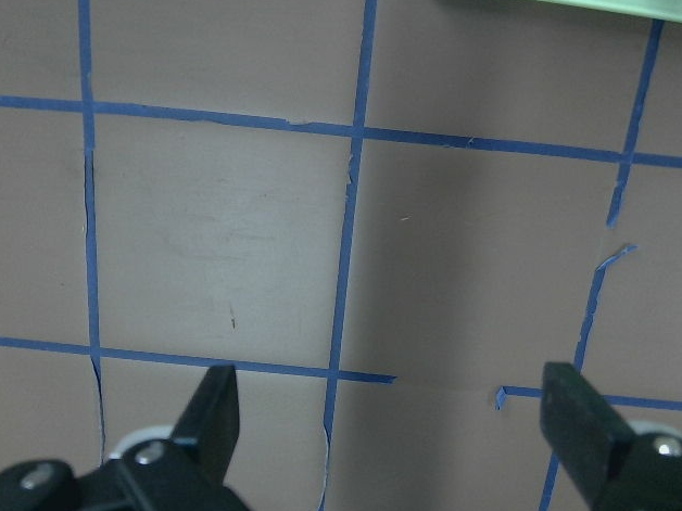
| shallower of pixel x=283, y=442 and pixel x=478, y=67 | pixel x=478, y=67 |
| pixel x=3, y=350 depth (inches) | 20.3 |
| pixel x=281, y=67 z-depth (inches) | 17.0 |
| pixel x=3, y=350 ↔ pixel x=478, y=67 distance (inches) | 20.8 |
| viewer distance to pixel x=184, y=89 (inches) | 17.3 |
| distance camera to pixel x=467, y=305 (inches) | 18.9 |
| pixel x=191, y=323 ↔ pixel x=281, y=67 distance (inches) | 10.0 |
